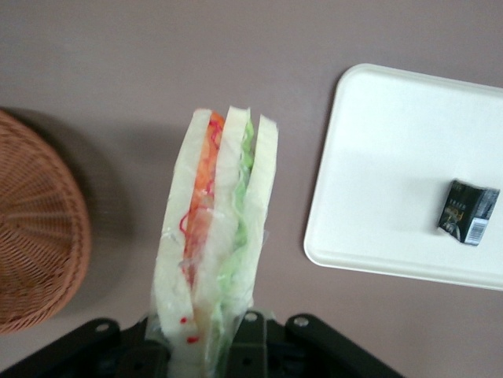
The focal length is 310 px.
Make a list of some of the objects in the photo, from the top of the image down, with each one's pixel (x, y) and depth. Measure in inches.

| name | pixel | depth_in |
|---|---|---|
| white plastic tray | [396, 142] | 15.6 |
| small black package | [468, 209] | 14.6 |
| brown wicker basket | [45, 244] | 15.9 |

